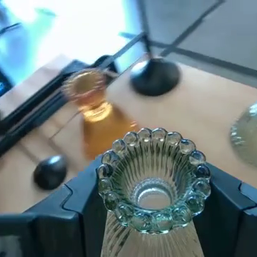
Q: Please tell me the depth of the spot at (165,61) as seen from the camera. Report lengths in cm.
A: The camera is 31.3 cm from the spot at (165,61).
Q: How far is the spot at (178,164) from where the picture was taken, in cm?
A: About 8.9 cm.
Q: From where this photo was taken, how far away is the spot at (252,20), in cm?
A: Somewhere near 190.5 cm.
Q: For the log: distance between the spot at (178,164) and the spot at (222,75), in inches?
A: It's about 66.4 in.
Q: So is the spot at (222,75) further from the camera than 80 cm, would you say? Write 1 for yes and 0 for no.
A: 1
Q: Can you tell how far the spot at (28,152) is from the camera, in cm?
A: Depth: 49.7 cm.
